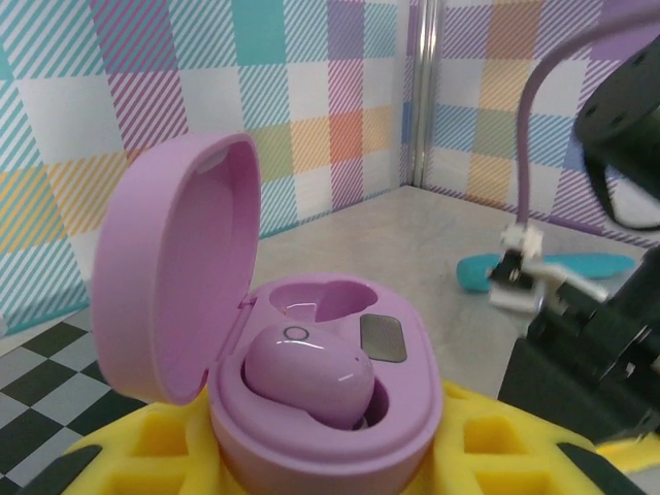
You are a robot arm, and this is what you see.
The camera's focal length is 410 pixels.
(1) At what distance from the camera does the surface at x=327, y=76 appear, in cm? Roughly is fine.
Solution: 68 cm.
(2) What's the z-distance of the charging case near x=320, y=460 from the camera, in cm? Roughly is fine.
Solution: 5 cm.
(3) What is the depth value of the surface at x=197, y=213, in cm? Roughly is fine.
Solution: 8 cm.
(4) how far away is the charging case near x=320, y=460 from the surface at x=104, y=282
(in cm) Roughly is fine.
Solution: 4 cm.
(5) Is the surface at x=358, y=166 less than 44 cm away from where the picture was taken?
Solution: Nope.
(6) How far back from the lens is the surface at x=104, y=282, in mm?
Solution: 49 mm.
